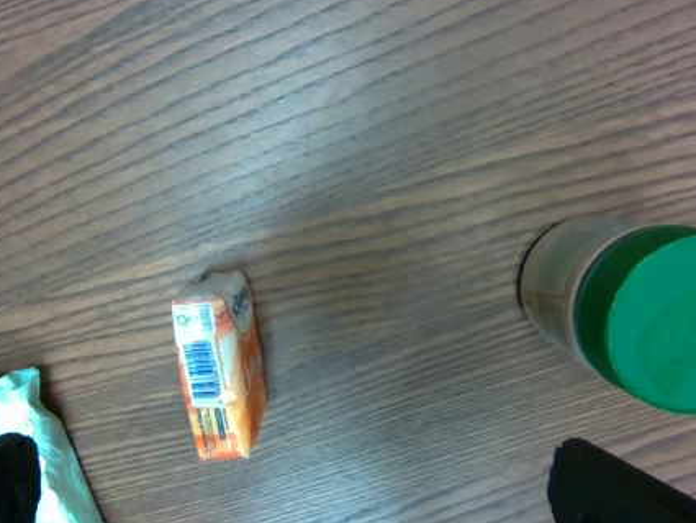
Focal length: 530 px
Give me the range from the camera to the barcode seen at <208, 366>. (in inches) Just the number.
8.5
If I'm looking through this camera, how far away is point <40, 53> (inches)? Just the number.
9.6
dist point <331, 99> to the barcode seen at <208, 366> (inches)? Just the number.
5.4
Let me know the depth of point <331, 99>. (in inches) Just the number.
10.0
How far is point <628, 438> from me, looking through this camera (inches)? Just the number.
11.4
